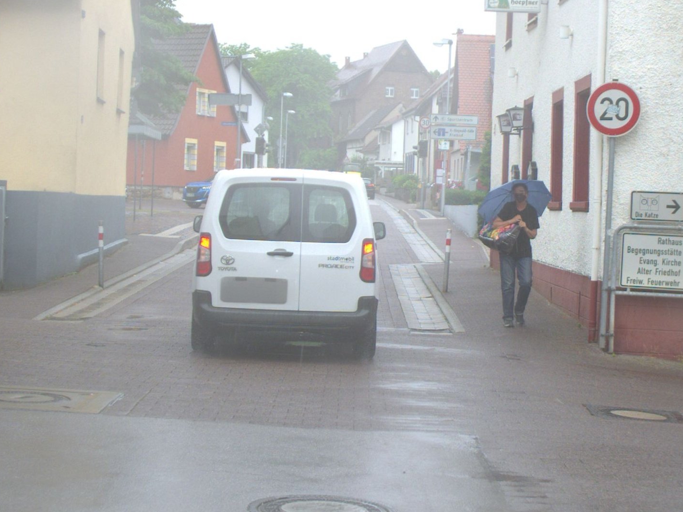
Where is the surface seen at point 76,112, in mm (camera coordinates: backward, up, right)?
(-25888, 2253, -4185)

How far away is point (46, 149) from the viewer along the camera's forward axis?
25.9m

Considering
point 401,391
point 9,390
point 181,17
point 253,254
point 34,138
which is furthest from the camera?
point 181,17

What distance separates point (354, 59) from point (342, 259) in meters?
1.82

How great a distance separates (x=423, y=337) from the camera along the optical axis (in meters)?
18.4

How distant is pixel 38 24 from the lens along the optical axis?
84.6 feet

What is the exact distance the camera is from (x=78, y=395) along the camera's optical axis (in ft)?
40.2

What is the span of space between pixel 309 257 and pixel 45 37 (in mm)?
12103

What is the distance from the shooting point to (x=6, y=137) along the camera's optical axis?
25857mm

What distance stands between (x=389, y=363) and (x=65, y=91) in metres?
12.0

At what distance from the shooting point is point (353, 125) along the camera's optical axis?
14942mm

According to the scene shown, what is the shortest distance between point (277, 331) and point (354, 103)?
219 cm

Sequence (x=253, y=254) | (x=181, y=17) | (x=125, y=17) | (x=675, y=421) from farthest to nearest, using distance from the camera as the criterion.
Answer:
(x=181, y=17) → (x=125, y=17) → (x=253, y=254) → (x=675, y=421)

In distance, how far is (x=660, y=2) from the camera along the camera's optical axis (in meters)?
7.63

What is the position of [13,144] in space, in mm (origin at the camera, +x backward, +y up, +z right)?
(-25878, 1758, -5189)

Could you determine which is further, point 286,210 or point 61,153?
point 61,153

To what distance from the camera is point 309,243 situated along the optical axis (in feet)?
49.2

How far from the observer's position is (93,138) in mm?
26016

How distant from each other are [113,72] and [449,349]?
42.8 feet

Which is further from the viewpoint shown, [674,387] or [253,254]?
[253,254]

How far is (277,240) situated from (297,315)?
2.30ft

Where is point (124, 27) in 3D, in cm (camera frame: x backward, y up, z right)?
(-2916, 405, -386)
